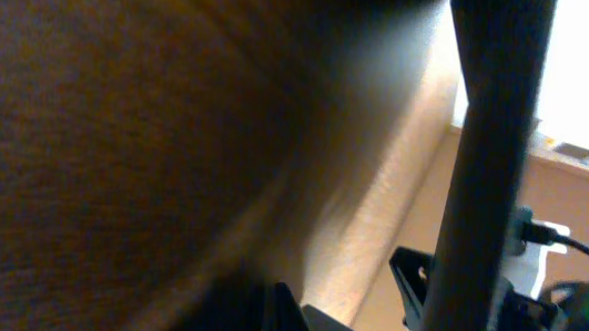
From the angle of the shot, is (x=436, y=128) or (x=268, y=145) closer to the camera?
(x=268, y=145)

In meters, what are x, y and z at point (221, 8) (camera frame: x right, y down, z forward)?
(-0.017, -0.036, 0.082)

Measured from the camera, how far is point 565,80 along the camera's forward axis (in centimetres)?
52.4

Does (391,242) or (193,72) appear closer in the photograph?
(193,72)

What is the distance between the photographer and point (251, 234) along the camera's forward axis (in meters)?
0.145

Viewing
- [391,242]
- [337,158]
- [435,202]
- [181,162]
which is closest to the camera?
[181,162]

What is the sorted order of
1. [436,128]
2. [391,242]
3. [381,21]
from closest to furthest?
[381,21] < [436,128] < [391,242]

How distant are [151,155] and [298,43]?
0.202 feet

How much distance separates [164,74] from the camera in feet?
0.248

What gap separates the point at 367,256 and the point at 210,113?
47.7 cm

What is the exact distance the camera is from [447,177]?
92.9 centimetres

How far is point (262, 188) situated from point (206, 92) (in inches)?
2.20

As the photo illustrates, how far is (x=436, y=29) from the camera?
0.957ft

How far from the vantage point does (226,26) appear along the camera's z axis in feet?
0.280

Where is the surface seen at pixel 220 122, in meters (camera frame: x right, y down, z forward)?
(-0.020, -0.012, 0.098)

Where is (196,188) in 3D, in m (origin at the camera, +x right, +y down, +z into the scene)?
(-0.028, 0.007, 0.101)

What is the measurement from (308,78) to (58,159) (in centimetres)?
9.0

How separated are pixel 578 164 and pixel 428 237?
352 mm

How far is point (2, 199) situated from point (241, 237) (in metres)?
0.089

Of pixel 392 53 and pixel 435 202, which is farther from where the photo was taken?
pixel 435 202

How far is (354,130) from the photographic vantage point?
21.0cm

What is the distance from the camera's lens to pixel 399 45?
221 millimetres

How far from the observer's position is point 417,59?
0.912 feet
